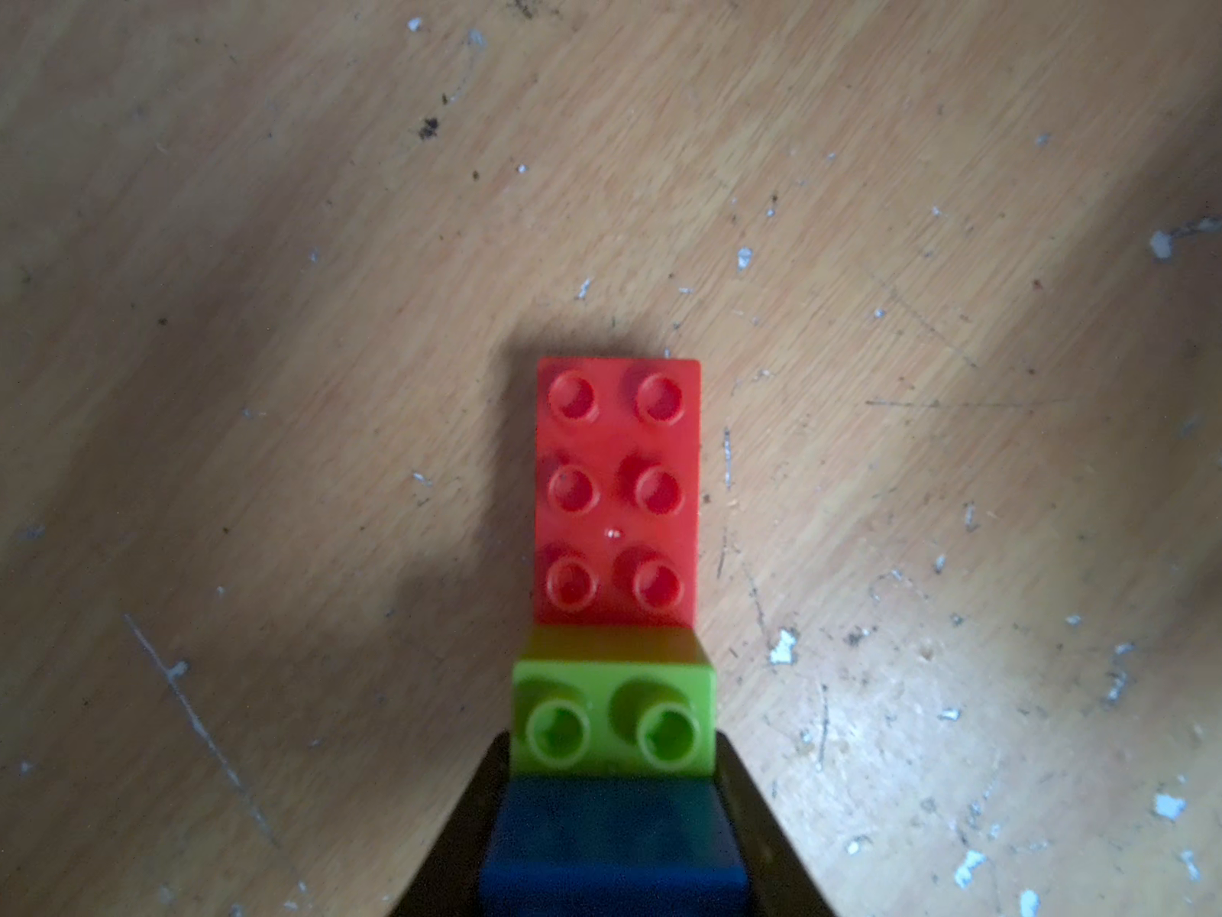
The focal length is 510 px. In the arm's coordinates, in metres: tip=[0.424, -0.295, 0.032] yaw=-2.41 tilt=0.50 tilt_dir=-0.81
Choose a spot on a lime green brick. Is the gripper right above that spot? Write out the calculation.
Lime green brick: pixel (615, 727)
Where the gripper would land: (599, 754)
Error right in the picture ≈ 0.003 m
Error up in the picture ≈ 0.012 m
Picture right, in the arm's axes = (cos(yaw), sin(yaw)) = (cos(-2.41), sin(-2.41)) = (-0.744, -0.668)
Picture up, in the arm's axes = (-sin(yaw), cos(yaw)) = (0.668, -0.744)
Move = error right × picture right + error up × picture up = 0.003 × (-0.744, -0.668) + 0.012 × (0.668, -0.744) = (0.006, -0.011) m
Goal = tip + move = (0.424, -0.295) + (0.006, -0.011) = (0.430, -0.306) m
Length of the move = √(0.006² + (-0.011)²) = 0.013 m
Lined up (within 0.02 m)? 0.013 < 0.02, so yes
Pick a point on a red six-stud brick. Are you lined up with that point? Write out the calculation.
Red six-stud brick: pixel (615, 487)
Where the gripper would land: (599, 754)
Error right in the picture ≈ 0.003 m
Error up in the picture ≈ 0.047 m
Picture right, in the arm's axes = (cos(yaw), sin(yaw)) = (cos(-2.41), sin(-2.41)) = (-0.744, -0.668)
Picture up, in the arm's axes = (-sin(yaw), cos(yaw)) = (0.668, -0.744)
Move = error right × picture right + error up × picture up = 0.003 × (-0.744, -0.668) + 0.047 × (0.668, -0.744) = (0.029, -0.037) m
Goal = tip + move = (0.424, -0.295) + (0.029, -0.037) = (0.453, -0.332) m
Length of the move = √(0.029² + (-0.037)²) = 0.047 m
Lined up (within 0.02 m)? 0.047 ≥ 0.02, so no
